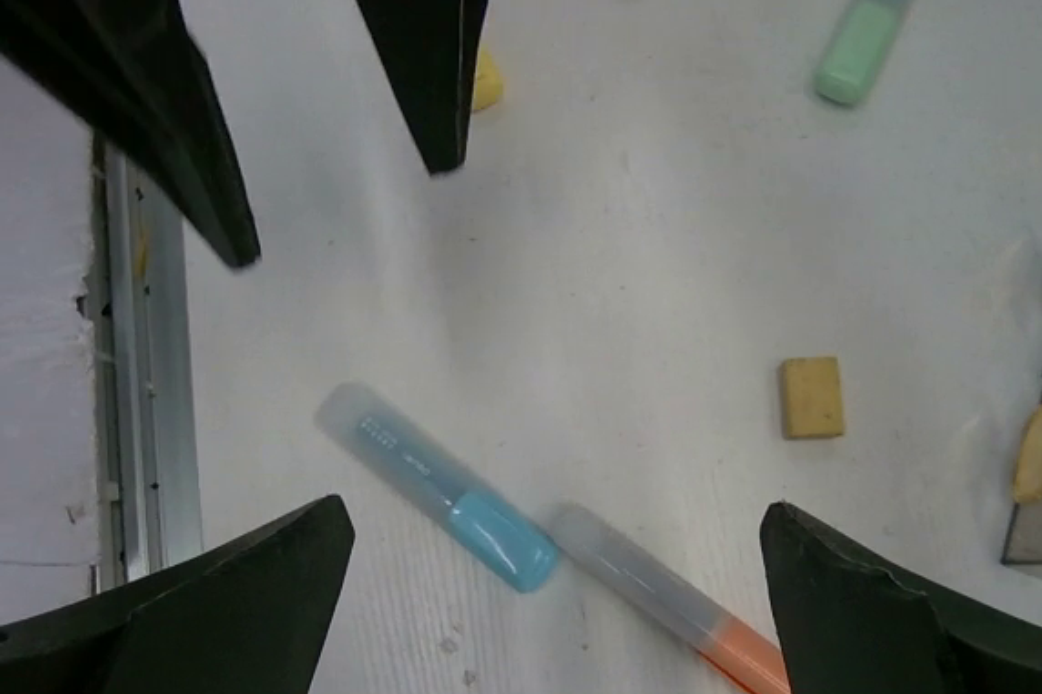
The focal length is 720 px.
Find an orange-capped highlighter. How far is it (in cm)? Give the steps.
Location: (673, 603)
Edges: (662, 627), (692, 587)
Span in the image = √((692 − 662)² + (627 − 587)²) = 50 px
Physical span ≈ 2.0 cm
Distance = focal length × physical span / span in the image = 720 × 2.0 / 50 = 28.8 cm
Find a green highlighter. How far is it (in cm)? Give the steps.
Location: (860, 48)
Edges: (834, 29), (886, 55)
Span in the image = √((886 − 834)² + (55 − 29)²) = 58 px
Physical span ≈ 2.6 cm
Distance = focal length × physical span / span in the image = 720 × 2.6 / 58 = 32.3 cm
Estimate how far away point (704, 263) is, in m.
0.316
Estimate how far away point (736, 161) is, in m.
0.324
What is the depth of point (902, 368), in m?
0.302
